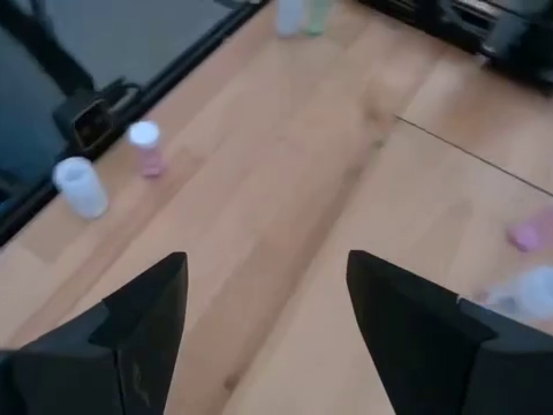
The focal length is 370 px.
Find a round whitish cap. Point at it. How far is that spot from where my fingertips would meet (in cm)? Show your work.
Where the fingertips would meet: pixel (276, 268), depth: about 10.9 cm
Round whitish cap: pixel (144, 133), depth: about 33.9 cm
Forward = object depth - fingertip depth = 33.9 - 10.9 = 23.0 cm
Right of the fingertips: about -9.9 cm
Down from the fingertips: about -8.5 cm
Distance = sqrt(forward^2 + right^2 + down^2) = sqrt(23.0^2 + (-9.9)^2 + (-8.5)^2) = 26.4 cm
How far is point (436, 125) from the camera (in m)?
0.453
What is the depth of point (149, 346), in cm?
7.0
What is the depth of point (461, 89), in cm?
48.6
